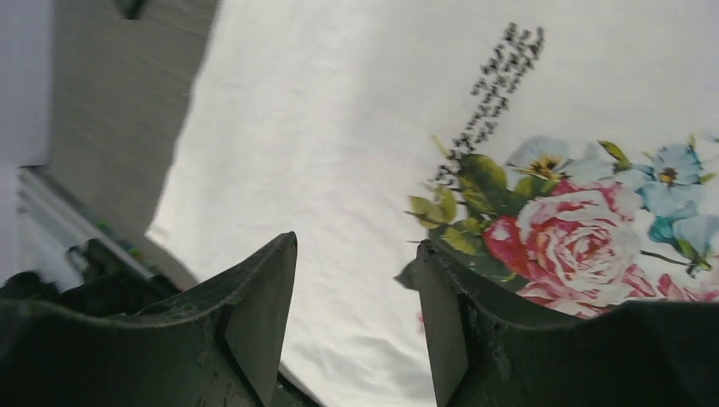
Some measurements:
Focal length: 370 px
### How far is the fingertip position from the white T-shirt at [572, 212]?
14.9 centimetres

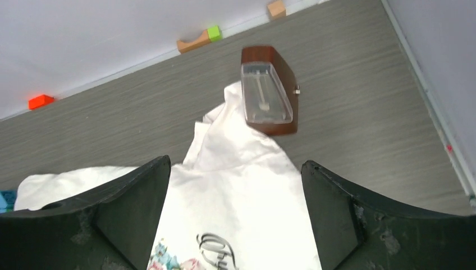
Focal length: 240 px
### How far is the fingertip position from the white cloth at [235, 196]?
31.8 centimetres

